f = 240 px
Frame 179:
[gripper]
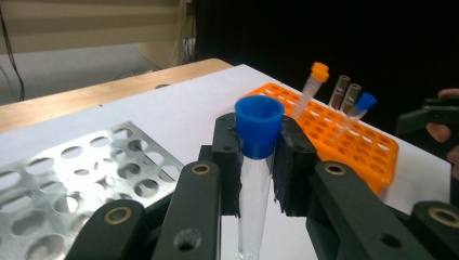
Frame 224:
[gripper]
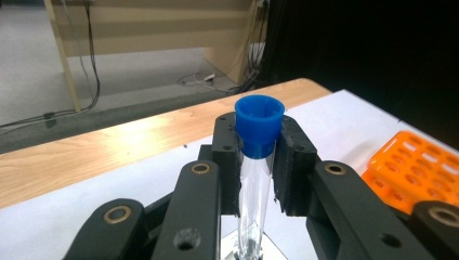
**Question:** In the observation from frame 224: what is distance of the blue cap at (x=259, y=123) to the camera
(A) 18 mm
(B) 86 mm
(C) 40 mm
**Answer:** (B)

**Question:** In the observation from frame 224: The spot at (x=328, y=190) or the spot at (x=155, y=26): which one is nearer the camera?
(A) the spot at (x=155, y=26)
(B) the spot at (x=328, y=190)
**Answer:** (B)

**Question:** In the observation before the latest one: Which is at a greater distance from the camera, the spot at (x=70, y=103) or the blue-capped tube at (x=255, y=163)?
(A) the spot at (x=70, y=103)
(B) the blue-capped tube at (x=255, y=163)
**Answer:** (A)

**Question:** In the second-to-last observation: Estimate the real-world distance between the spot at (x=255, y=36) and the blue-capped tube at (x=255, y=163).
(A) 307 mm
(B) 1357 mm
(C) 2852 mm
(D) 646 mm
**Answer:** (B)

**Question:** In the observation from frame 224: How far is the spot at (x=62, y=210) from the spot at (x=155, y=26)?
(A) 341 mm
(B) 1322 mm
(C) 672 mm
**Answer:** (B)

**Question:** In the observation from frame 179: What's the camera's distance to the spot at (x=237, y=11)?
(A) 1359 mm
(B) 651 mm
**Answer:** (A)

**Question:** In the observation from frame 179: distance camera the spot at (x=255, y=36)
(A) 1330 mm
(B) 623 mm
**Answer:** (A)

